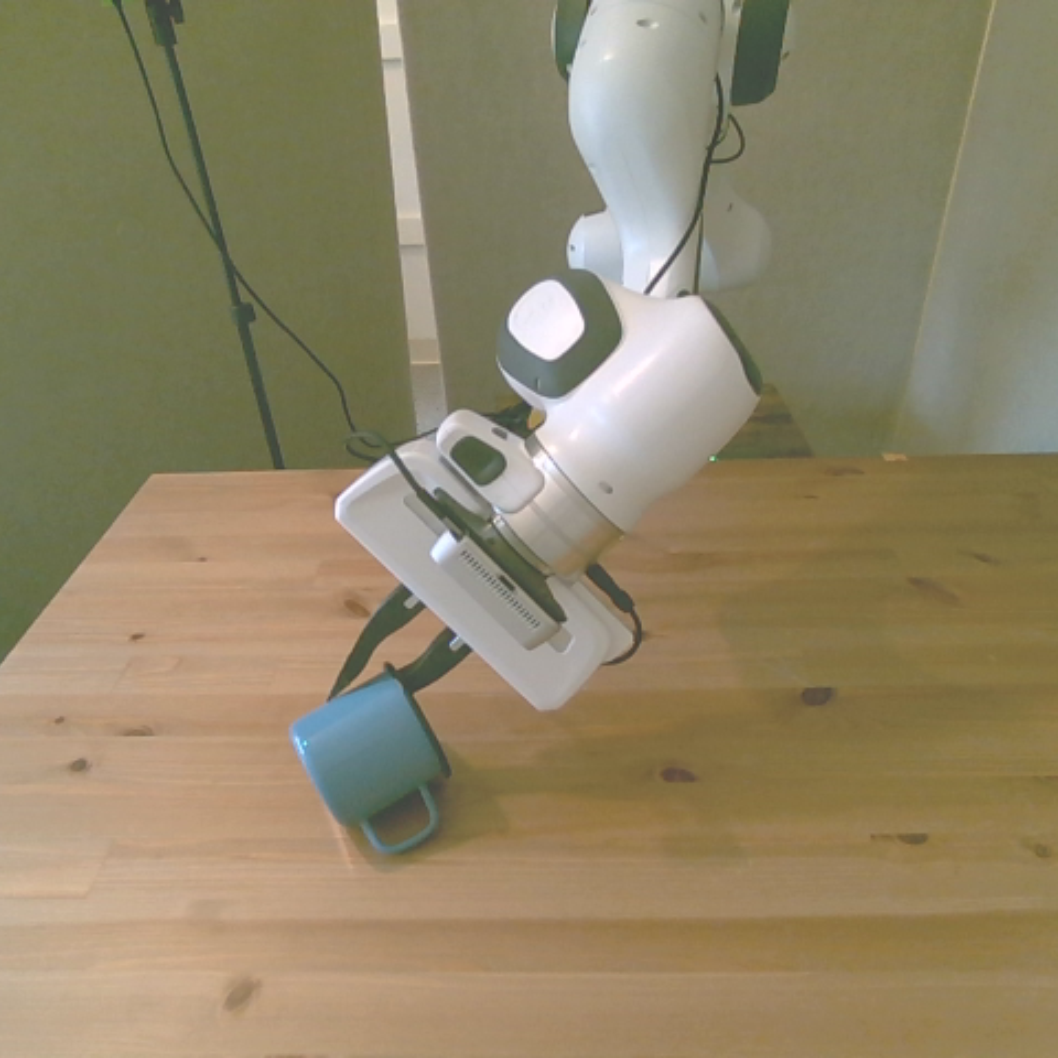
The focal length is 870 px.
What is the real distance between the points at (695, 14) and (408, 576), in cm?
45.2
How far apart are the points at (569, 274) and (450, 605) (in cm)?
22.4
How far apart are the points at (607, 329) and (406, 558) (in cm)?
18.6
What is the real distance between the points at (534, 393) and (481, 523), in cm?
8.8
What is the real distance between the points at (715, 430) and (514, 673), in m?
0.199
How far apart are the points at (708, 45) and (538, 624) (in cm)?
44.1
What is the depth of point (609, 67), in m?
0.617
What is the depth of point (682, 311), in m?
0.508
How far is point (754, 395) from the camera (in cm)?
51.1
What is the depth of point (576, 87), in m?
0.641
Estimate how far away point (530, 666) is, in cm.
55.9
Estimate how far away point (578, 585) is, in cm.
56.0
